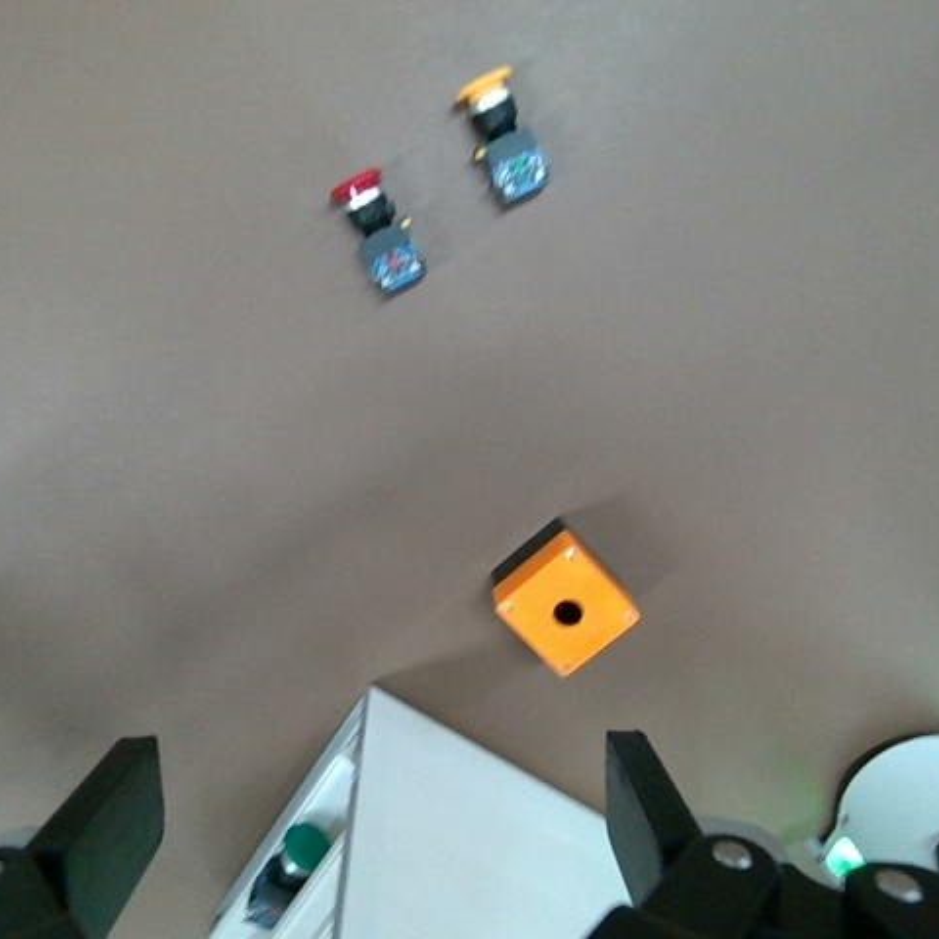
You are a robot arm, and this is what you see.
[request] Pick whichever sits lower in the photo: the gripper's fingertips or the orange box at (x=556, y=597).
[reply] the gripper's fingertips
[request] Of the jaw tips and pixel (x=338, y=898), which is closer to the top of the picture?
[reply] the jaw tips
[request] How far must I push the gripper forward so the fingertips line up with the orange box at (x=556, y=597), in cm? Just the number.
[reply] 36.5
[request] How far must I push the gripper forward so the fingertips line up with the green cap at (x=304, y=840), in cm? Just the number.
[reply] 35.7
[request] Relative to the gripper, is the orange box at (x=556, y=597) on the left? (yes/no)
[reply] no
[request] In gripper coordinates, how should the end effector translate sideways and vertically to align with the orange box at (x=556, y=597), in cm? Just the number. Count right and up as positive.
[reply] (10.1, -7.1)
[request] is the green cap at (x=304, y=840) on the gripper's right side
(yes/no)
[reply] no
